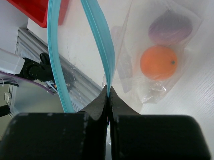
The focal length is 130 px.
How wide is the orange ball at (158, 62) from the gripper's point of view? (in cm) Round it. 9 centimetres
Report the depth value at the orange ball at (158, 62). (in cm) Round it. 32 centimetres
